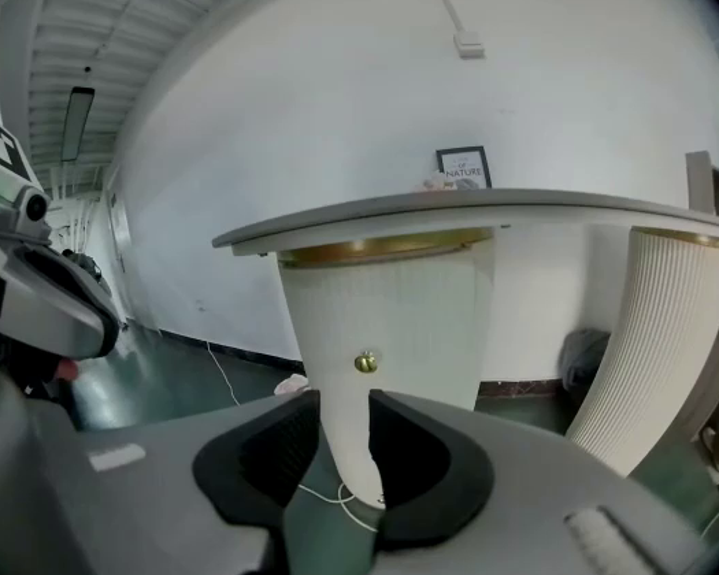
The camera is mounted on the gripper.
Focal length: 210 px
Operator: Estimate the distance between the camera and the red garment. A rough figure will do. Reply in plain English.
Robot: I don't see the red garment anywhere in the frame.
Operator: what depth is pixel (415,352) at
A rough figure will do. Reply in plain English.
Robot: That's 23 cm.
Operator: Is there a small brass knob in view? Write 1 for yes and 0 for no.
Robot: 1
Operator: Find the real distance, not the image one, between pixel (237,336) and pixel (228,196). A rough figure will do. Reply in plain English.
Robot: About 87 cm apart.
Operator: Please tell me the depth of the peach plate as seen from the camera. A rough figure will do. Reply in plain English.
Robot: I can't answer that: there isn't a peach plate in the photo.
